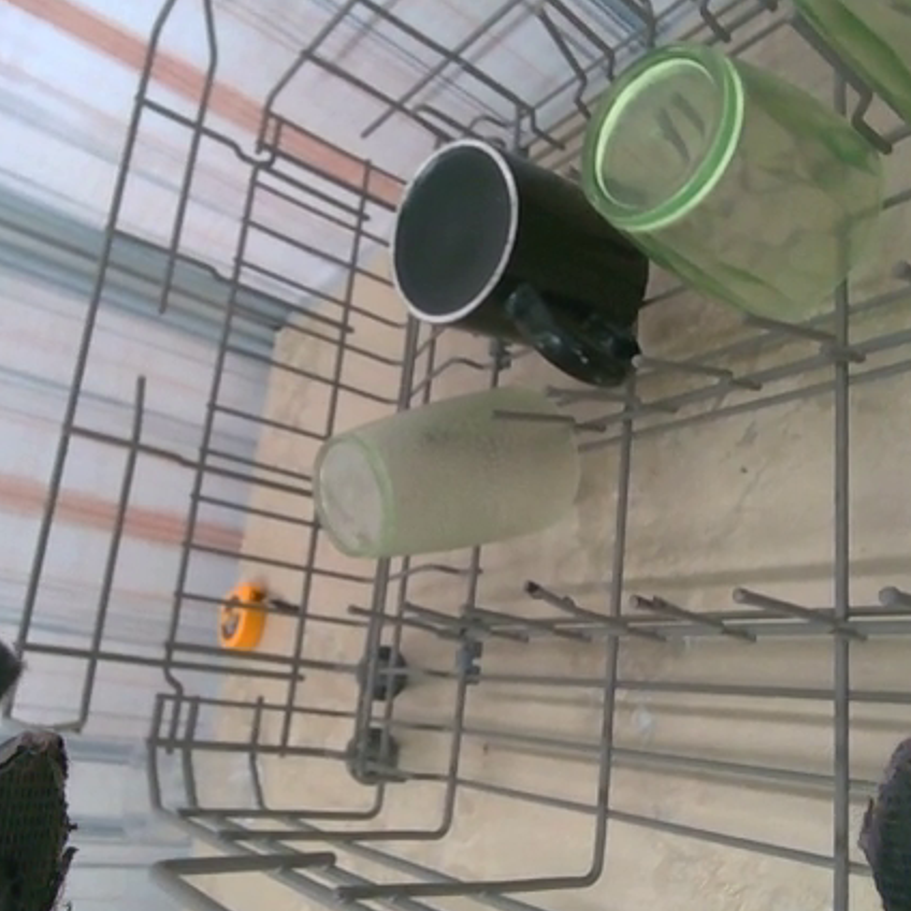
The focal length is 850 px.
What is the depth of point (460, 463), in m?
0.383
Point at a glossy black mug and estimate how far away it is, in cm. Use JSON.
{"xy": [501, 252], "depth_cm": 34.6}
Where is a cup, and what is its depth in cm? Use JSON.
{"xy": [746, 188], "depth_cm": 27.9}
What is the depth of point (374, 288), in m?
0.750
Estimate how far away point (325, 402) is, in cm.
78.0
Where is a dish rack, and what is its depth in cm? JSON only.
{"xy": [368, 757], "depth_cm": 53.4}
